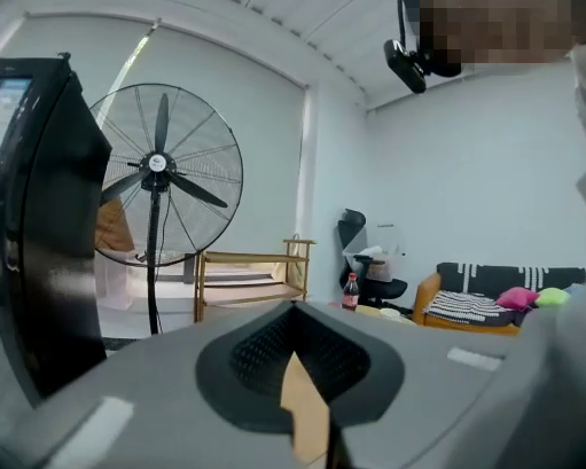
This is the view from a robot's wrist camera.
(1) pedestal fan visible?
Solution: yes
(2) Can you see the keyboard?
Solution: no
(3) Depth of the point at 318,270 from the viewer (feet)? Leave out the unit.
Solution: 5.3
